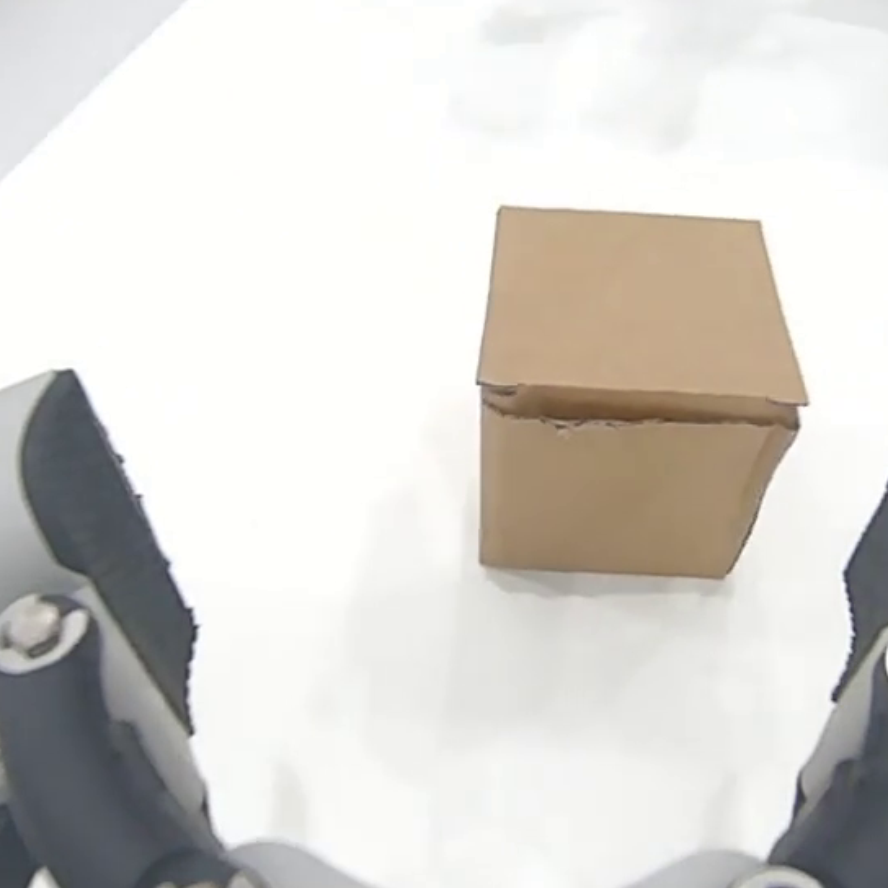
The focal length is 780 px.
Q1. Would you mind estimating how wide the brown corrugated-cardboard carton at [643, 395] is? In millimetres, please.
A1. around 78 mm

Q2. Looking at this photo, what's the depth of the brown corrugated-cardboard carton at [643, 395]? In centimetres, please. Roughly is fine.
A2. around 19 cm

